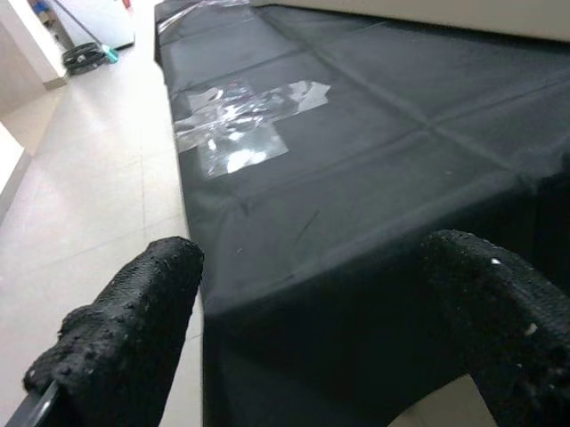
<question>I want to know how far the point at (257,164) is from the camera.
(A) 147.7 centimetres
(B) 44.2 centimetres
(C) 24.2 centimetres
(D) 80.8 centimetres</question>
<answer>C</answer>
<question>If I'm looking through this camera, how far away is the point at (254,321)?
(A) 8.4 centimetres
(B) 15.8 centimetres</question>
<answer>B</answer>
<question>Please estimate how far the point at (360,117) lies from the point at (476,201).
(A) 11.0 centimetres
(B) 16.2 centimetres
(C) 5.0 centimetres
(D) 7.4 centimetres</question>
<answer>A</answer>
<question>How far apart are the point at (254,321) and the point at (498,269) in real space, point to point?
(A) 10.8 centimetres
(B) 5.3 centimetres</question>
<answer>A</answer>
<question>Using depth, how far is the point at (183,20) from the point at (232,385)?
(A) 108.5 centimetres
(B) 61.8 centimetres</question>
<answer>B</answer>
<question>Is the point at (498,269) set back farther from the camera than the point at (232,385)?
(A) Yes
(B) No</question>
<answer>B</answer>
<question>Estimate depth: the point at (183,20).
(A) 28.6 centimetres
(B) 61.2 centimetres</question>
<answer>B</answer>
